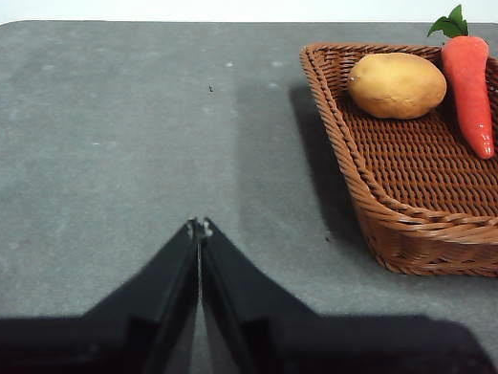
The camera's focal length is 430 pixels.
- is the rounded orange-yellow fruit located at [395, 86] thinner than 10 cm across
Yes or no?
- Yes
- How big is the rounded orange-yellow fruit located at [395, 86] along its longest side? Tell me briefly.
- I'd guess 9 cm.
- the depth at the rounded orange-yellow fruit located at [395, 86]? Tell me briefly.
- The camera is 38 cm from the rounded orange-yellow fruit located at [395, 86].
